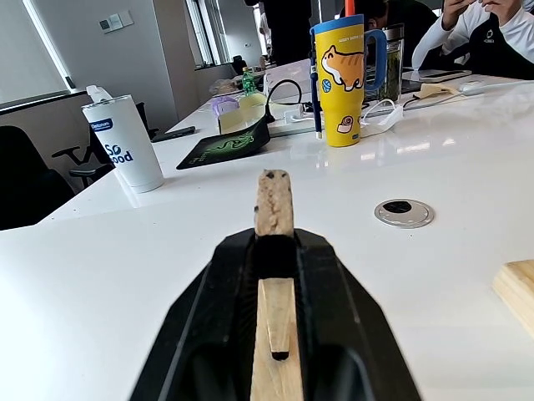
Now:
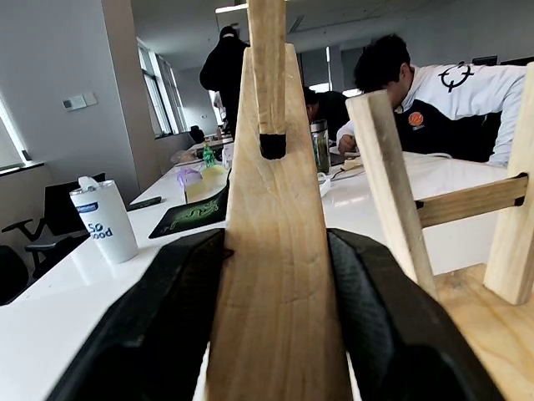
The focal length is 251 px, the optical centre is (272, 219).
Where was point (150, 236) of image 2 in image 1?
[178, 167]
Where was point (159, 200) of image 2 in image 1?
[193, 130]
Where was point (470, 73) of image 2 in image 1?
out of view
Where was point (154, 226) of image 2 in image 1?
[184, 157]
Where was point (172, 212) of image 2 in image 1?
[204, 143]
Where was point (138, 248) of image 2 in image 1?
[164, 178]
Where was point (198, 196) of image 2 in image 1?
[233, 127]
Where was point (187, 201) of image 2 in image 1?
[221, 132]
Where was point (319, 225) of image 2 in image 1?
moved
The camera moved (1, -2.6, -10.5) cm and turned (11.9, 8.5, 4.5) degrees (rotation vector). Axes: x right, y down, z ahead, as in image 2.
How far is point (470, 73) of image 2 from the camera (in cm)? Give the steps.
Match in image 1: out of view, so can't triangulate
Depth by eye: about 86.4 cm
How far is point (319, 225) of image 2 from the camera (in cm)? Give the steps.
Match in image 1: it moved, so can't triangulate
Depth by eye: about 9.2 cm
